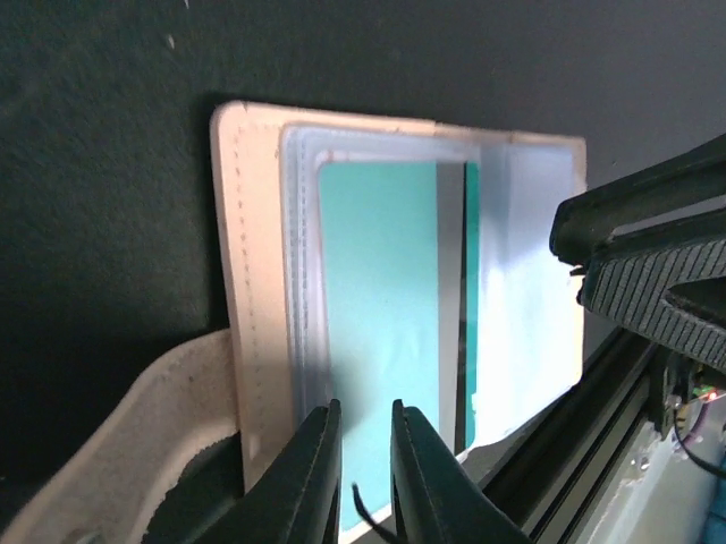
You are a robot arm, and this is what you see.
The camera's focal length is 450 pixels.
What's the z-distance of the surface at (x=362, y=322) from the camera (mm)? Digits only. 104
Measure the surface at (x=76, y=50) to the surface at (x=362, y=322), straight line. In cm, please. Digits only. 7.3
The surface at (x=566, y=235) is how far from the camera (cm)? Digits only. 11.6
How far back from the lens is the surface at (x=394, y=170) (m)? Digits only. 0.107
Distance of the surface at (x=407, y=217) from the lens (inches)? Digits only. 4.4
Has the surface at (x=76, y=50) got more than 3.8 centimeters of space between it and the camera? Yes.
